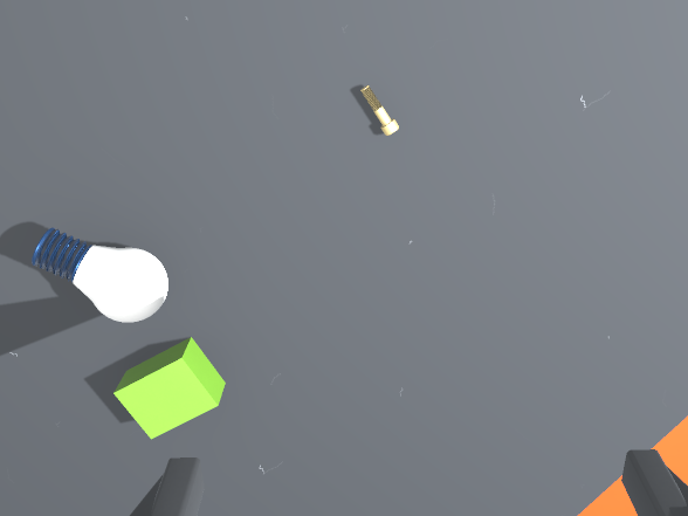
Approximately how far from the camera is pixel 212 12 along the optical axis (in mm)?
255

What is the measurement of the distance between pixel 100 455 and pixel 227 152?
0.161 metres

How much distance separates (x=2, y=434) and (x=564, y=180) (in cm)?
27.6

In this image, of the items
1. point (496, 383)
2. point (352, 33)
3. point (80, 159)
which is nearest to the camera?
point (352, 33)

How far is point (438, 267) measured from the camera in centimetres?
29.2

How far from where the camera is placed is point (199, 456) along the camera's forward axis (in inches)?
13.00

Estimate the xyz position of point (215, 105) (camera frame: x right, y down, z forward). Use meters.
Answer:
(-0.049, -0.058, 0.268)

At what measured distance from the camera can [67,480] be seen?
1.104 ft

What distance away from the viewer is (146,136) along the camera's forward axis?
273 millimetres

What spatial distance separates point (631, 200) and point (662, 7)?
75mm

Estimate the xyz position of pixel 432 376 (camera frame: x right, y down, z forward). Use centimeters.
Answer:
(4.0, 5.3, 31.2)

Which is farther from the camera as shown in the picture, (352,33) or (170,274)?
(170,274)

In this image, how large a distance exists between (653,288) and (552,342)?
0.159 ft

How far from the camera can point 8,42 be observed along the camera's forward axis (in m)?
0.260

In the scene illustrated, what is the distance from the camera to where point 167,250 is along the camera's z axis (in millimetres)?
291

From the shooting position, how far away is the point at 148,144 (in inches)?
10.78
